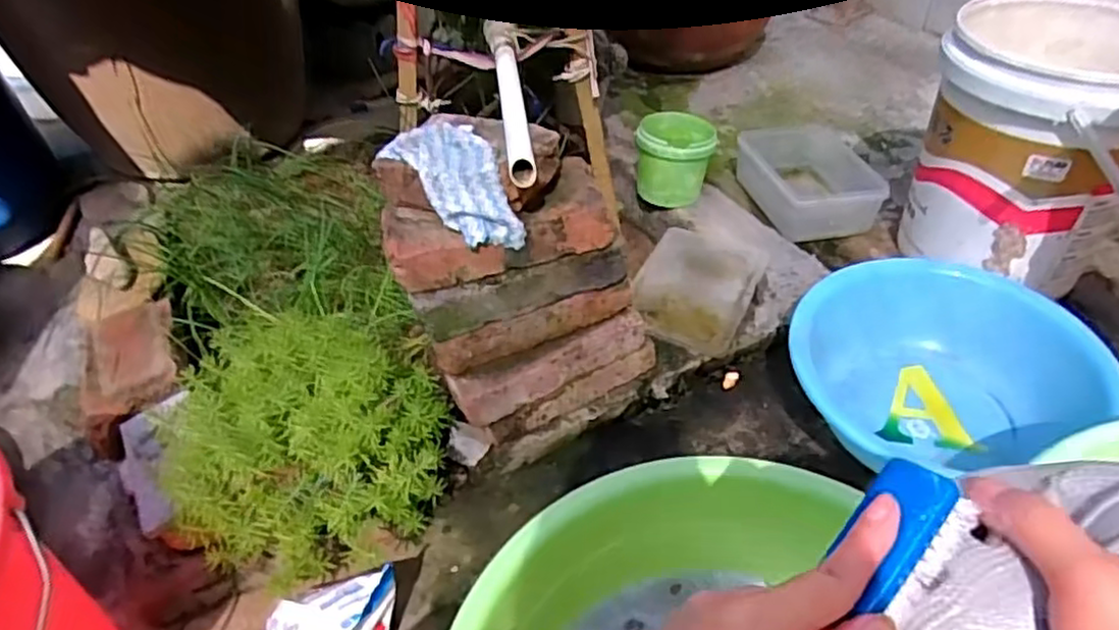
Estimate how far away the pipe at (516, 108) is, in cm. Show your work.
Endpoints: (505, 45), (525, 189)
Real span ≈ 15.4 cm
Apparent span = √((525 - 505)² + (189 - 45)²) = 145 px
Focal length ≈ 720 px
Depth = focal length × real span / apparent span = 720 × 15.4 / 145 = 76.5 cm
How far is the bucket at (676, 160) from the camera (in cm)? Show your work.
Endpoints: (675, 111), (675, 208)
Real span ≈ 15.9 cm
Apparent span = 208 - 111 = 97 px
Depth = focal length × real span / apparent span = 720 × 15.9 / 97 = 118.0 cm
